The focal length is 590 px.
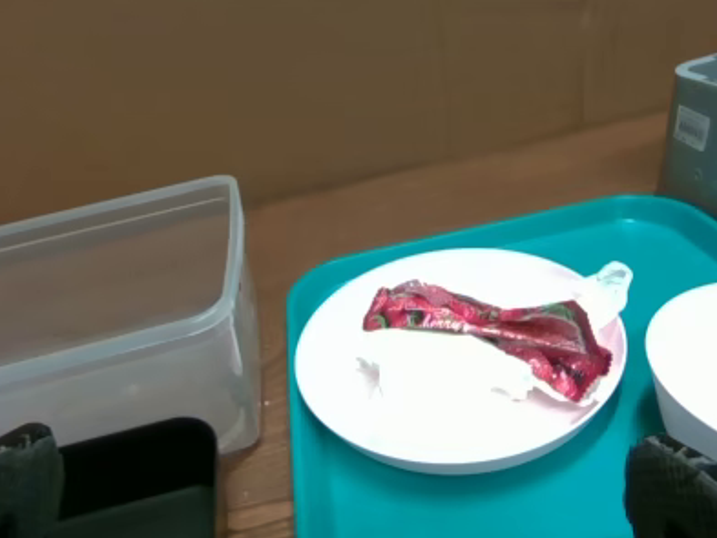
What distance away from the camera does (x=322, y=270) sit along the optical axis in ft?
1.472

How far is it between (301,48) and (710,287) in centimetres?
39.7

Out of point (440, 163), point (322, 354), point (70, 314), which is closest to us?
point (322, 354)

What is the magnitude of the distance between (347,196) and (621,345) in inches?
13.11

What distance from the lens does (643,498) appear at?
9.3 centimetres

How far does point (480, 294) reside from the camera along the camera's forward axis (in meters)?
0.397

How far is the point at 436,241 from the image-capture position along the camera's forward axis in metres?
0.458

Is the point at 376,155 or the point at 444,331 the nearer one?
the point at 444,331

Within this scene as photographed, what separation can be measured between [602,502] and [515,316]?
0.096 metres

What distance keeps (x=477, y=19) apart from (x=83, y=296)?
0.425m

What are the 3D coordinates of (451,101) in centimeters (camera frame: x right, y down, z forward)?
(9.3, -16.9, 59.1)

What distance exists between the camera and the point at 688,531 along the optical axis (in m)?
0.082

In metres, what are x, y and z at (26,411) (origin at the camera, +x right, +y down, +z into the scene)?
(-0.157, 0.067, 0.278)

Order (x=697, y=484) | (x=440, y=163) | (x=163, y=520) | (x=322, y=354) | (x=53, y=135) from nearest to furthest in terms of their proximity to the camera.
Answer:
1. (x=697, y=484)
2. (x=163, y=520)
3. (x=322, y=354)
4. (x=53, y=135)
5. (x=440, y=163)

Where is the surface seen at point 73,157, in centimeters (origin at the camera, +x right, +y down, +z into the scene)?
(-27.4, -10.7, 55.9)

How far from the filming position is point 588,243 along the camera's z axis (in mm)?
440

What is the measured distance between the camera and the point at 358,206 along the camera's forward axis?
56.6 cm

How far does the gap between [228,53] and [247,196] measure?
14.2cm

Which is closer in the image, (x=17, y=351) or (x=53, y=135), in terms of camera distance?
(x=17, y=351)

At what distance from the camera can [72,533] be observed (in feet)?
0.983

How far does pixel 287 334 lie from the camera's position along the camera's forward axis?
1.370 ft

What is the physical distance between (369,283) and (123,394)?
0.186 meters

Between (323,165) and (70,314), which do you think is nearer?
(70,314)
